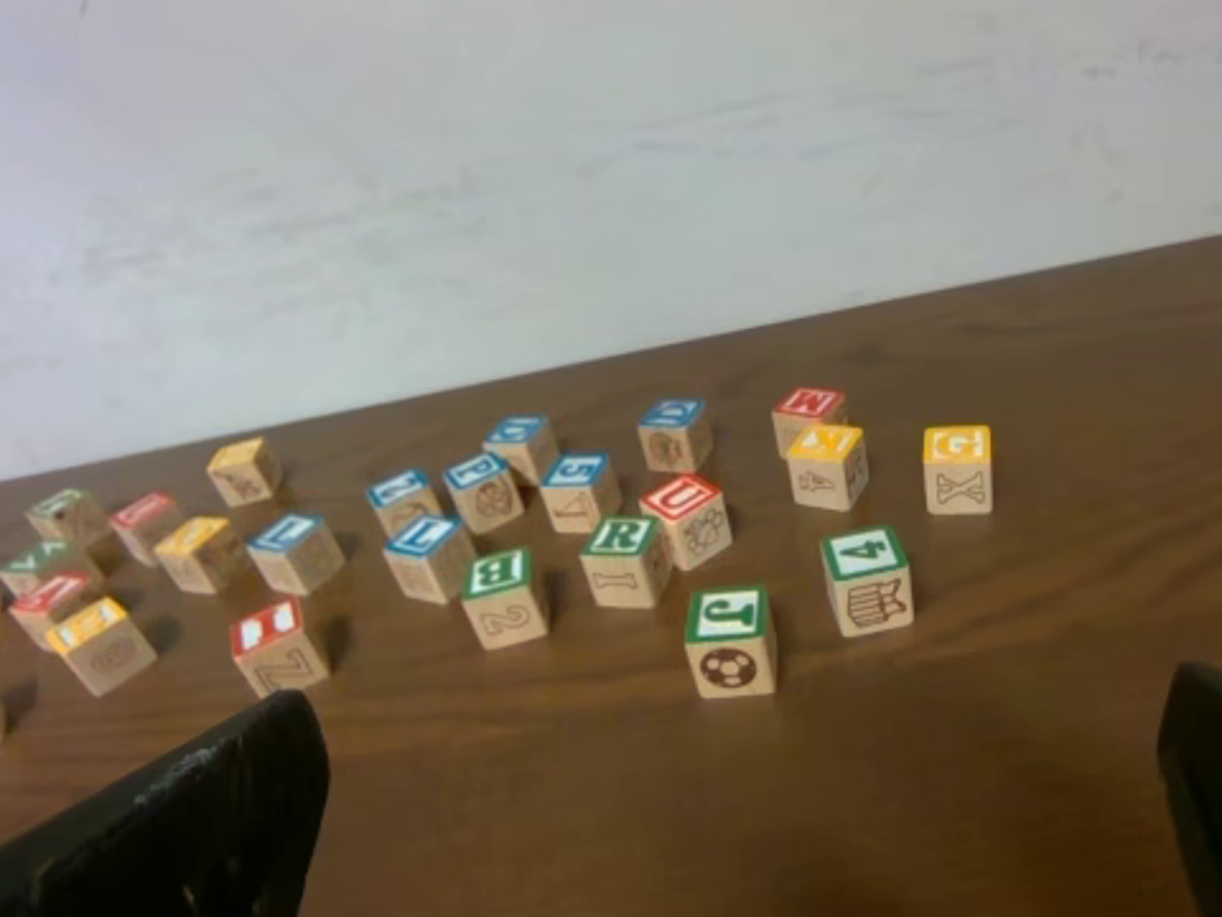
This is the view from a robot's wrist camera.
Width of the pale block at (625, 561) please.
41 millimeters.
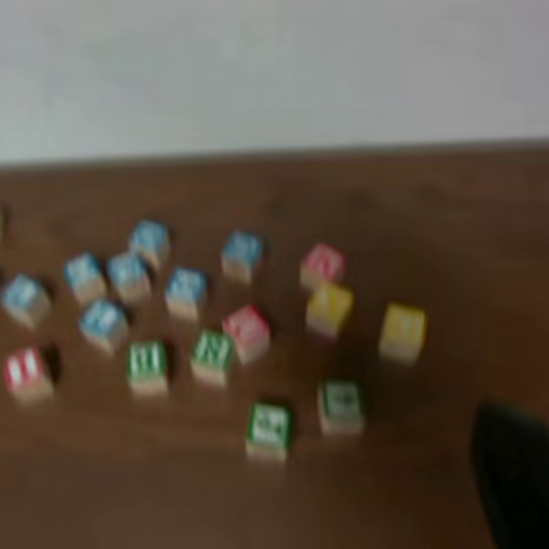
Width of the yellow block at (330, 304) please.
33 millimeters.
